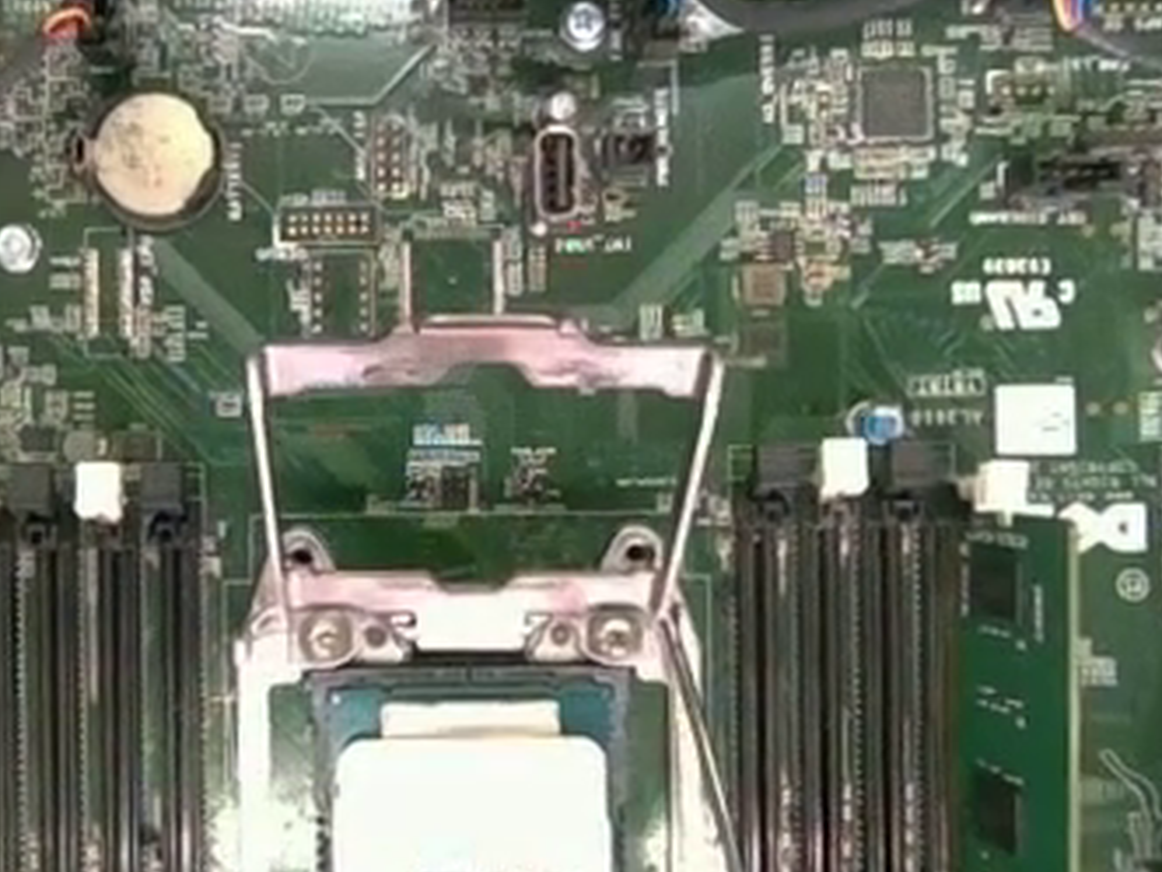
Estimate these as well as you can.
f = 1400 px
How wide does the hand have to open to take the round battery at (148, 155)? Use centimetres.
2.1
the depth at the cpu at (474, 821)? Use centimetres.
21.9
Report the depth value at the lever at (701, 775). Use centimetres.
22.6
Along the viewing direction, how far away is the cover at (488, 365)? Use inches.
9.1
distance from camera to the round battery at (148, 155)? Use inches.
8.8
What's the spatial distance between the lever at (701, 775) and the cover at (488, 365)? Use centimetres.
7.5
